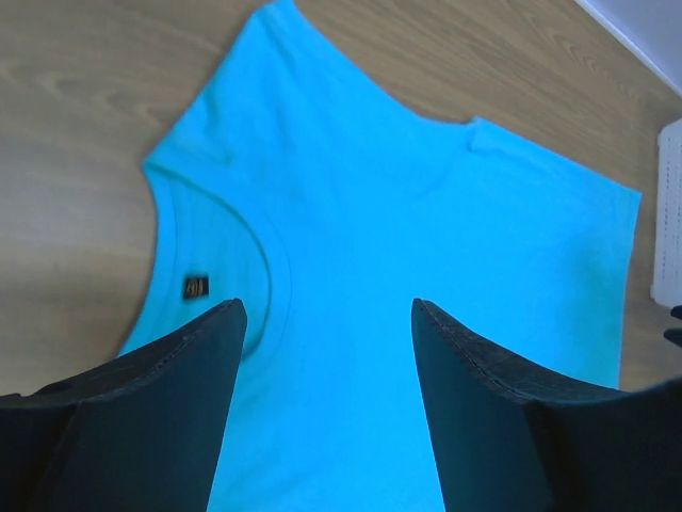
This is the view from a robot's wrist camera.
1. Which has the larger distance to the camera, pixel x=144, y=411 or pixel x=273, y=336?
Pixel x=273, y=336 is further away.
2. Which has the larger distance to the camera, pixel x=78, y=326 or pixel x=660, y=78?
Pixel x=660, y=78 is further away.
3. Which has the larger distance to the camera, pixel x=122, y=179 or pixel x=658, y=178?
Pixel x=658, y=178 is further away.
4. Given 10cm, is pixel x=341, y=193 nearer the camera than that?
No.
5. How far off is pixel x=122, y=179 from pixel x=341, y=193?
15.8cm or so.
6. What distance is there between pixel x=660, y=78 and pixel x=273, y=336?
It's about 72.8cm.
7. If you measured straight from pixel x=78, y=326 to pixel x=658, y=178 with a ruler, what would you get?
Somewhere around 78.0cm.
